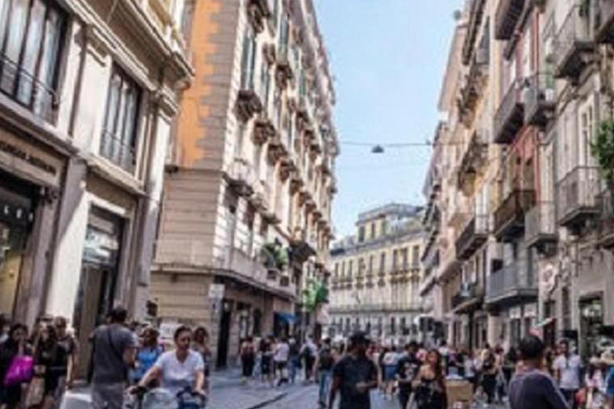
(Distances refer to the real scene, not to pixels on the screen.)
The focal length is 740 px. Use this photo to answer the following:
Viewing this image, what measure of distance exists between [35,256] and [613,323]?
38.7ft

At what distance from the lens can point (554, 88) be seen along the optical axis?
21.1 meters

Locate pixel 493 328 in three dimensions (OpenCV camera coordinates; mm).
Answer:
(8408, 5589, 32777)

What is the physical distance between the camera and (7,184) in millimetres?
13912

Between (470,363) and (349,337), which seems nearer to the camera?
(349,337)

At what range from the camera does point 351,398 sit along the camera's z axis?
8.60 metres

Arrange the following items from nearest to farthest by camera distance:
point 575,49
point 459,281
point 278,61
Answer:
1. point 575,49
2. point 278,61
3. point 459,281

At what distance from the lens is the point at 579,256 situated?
59.4 ft

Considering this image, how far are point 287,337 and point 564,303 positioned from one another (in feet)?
74.0

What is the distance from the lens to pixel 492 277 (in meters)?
30.2

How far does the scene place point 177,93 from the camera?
23.0m

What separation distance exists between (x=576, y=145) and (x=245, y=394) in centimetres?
1108

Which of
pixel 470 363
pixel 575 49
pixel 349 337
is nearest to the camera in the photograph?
pixel 349 337

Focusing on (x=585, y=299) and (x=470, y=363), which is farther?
(x=470, y=363)

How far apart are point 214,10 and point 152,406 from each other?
22537 millimetres

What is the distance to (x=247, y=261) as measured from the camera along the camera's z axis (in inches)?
1203

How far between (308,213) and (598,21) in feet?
120

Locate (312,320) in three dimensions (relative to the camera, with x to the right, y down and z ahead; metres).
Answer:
(0.51, 9.46, 60.65)

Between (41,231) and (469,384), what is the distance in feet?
30.3

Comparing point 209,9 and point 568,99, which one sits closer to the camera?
point 568,99

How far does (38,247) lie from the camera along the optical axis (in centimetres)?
1476

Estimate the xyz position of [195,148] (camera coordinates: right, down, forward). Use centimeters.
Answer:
(-391, -201, 2656)

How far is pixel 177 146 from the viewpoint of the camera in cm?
2655
